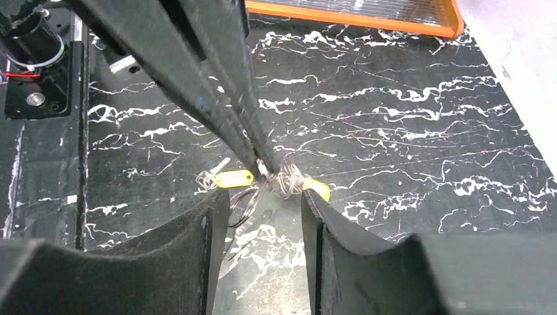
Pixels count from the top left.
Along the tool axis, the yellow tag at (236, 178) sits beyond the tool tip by 14 cm.
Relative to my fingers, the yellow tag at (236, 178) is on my left.
